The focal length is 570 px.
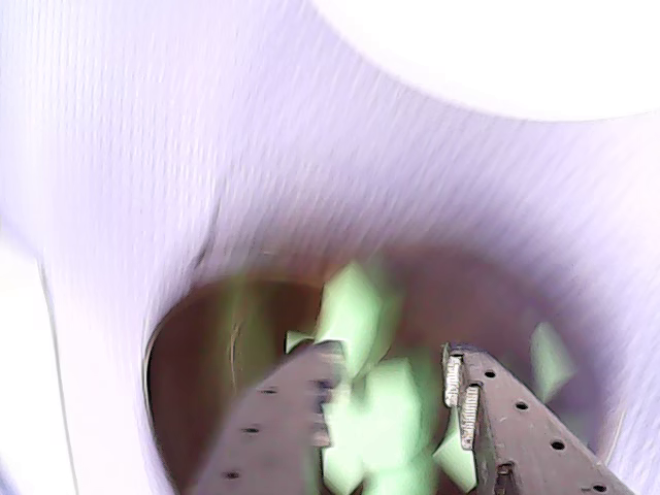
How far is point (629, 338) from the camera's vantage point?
21.1cm

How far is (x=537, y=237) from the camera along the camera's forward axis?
224mm

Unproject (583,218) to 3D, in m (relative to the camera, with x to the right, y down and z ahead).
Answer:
(0.084, -0.010, 0.211)

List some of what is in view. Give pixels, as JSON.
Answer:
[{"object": "pot", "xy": [197, 362]}]

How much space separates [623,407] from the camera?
0.713 feet

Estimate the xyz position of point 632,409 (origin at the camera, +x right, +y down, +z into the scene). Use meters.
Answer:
(0.116, 0.073, 0.215)

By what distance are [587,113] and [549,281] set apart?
0.070m

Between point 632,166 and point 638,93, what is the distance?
29 mm

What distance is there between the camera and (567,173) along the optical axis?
21.0 centimetres

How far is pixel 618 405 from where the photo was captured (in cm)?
21.8

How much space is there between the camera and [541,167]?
21.6cm

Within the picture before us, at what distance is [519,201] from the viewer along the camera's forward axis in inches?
8.82

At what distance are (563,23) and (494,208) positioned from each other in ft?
0.274

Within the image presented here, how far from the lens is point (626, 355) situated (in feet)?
0.700

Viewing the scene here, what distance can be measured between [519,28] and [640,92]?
5.5 centimetres
